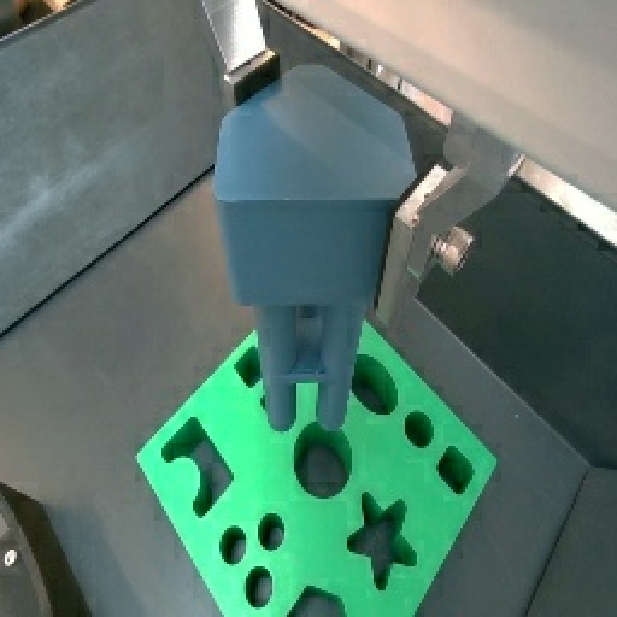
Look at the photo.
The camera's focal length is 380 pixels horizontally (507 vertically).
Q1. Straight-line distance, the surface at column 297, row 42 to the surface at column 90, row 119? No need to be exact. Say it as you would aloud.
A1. twenty-six centimetres

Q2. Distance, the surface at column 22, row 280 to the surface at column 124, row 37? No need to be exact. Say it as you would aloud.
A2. twenty-five centimetres

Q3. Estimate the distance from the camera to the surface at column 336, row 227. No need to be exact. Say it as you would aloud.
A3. thirteen centimetres

